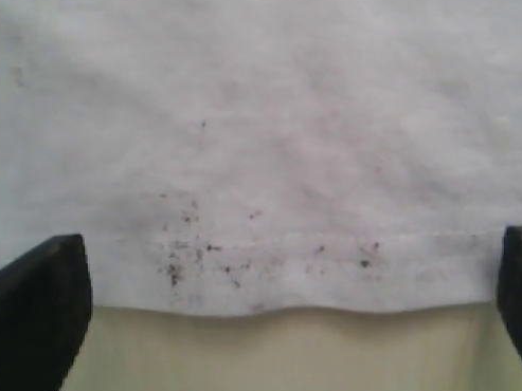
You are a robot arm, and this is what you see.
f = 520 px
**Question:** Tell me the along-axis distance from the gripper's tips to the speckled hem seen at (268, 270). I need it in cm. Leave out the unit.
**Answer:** 1.1

